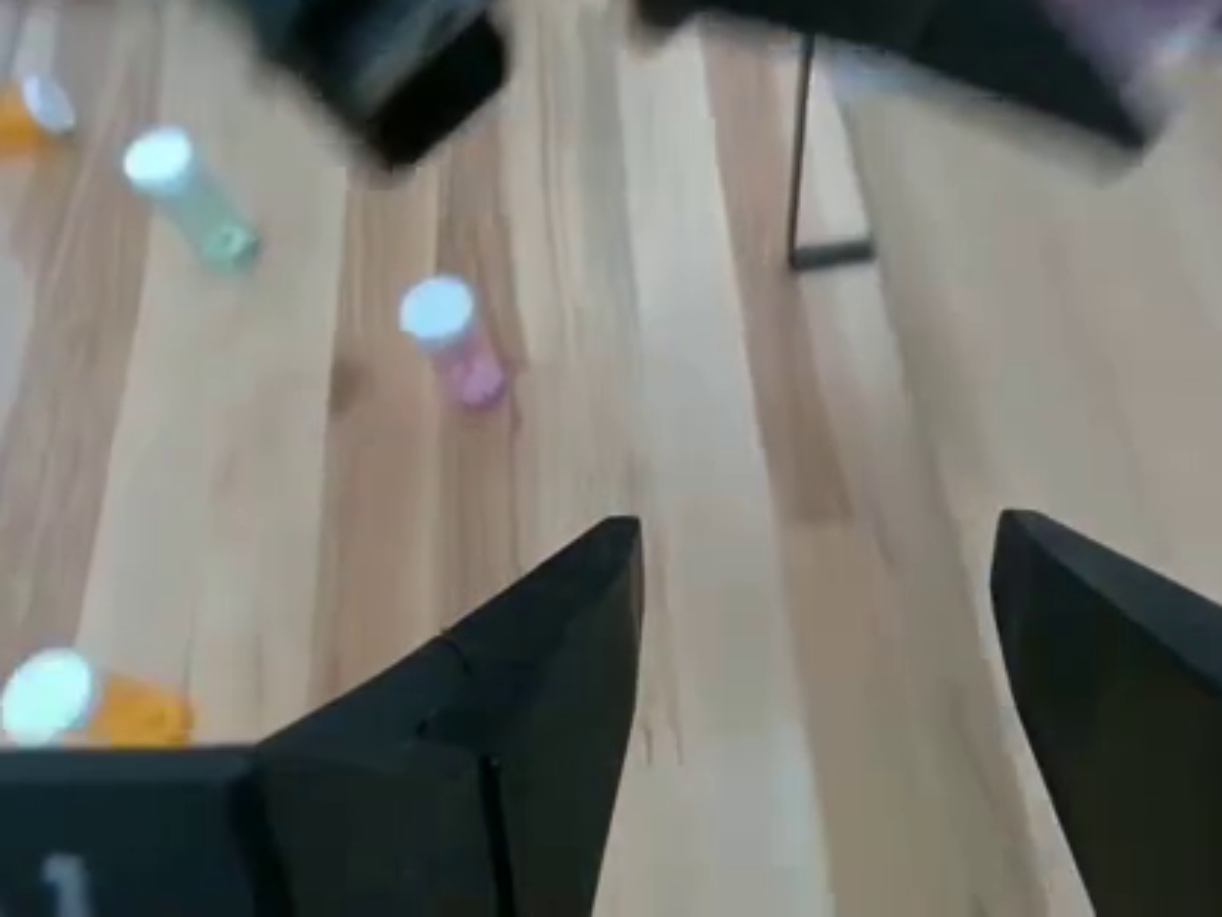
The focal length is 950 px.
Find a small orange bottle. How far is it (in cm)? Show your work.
Position in the image: (65, 698)
Edge pixels: (1, 697), (180, 697)
Apparent span = 180 − 1 = 179 px
Actual span ≈ 5.7 cm
Depth = focal length × actual span / apparent span = 950 × 5.7 / 179 = 30.3 cm
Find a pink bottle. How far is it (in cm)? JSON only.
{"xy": [443, 329], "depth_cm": 33.1}
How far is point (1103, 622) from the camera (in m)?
0.08
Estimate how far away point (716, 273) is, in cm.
41.5
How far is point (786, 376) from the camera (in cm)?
39.1
